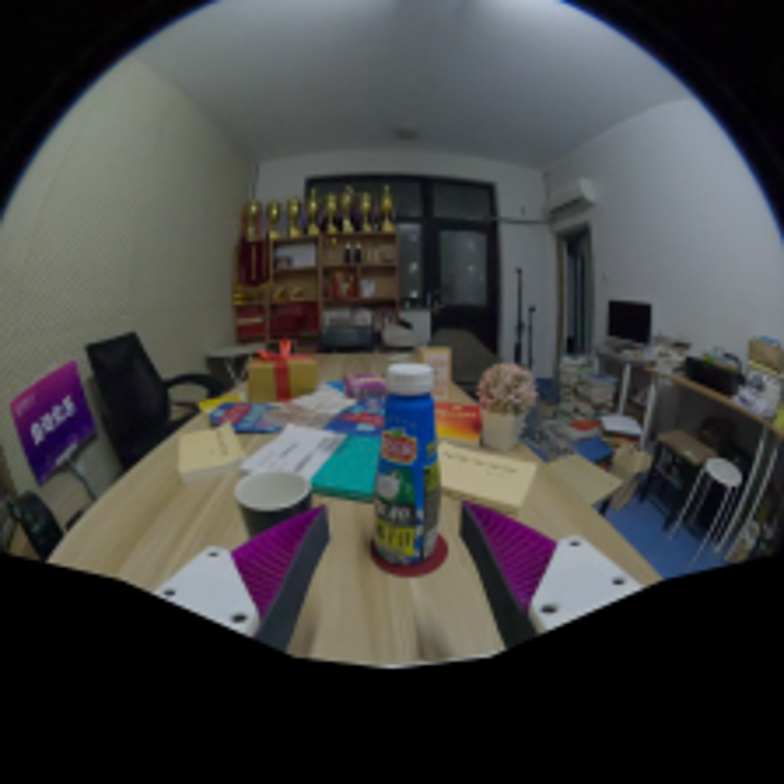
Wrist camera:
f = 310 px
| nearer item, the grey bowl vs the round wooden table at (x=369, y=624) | The round wooden table |
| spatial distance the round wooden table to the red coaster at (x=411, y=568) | 8.6 cm |
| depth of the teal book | 50.3 cm |
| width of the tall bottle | 5.1 cm |
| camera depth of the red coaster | 29.2 cm |
